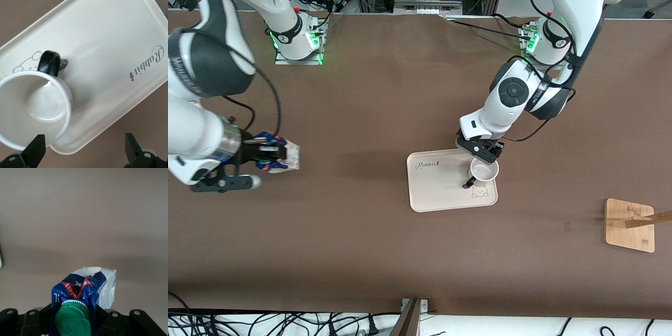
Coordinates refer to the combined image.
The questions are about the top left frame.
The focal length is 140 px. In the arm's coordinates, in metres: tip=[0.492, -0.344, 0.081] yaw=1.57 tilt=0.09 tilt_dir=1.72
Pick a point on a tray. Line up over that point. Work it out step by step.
Tray: pixel (121, 42)
Spot straight below the gripper: (84, 115)
Error right in the image ≈ 0.070 m
Error up in the image ≈ 0.134 m
Image right, in the arm's axes = (cos(yaw), sin(yaw)) = (cos(1.57), sin(1.57)) = (0.001, 1.000)
Image up, in the arm's axes = (-sin(yaw), cos(yaw)) = (-1.000, 0.001)
Move = error right * image right + error up * image up = 0.070 * (0.001, 1.000) + 0.134 * (-1.000, 0.001) = (-0.134, 0.070) m
New position = tip + move = (0.492, -0.344) + (-0.134, 0.070) = (0.358, -0.274) m
Length of the move = sqrt((-0.134)^2 + 0.070^2) = 0.151 m
Lined up before the move (within 0.02 m)? 0.151 >= 0.02, so no
